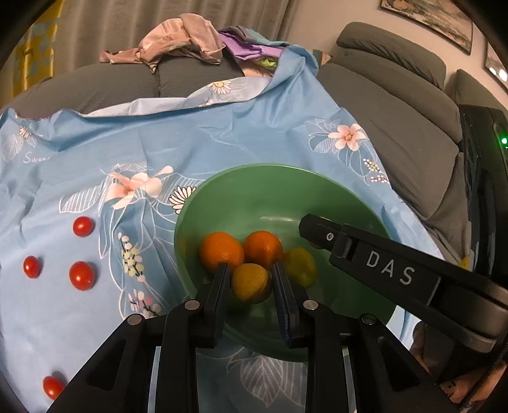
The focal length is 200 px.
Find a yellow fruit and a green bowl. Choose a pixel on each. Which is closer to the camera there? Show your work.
Yellow fruit: at (250, 282), depth ≈ 11.3 cm
Green bowl: at (241, 190), depth ≈ 21.9 cm
Depths: 11.3 < 21.9
Answer: yellow fruit
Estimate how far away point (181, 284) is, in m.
0.182
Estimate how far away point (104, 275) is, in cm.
16.3
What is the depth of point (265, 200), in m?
0.242
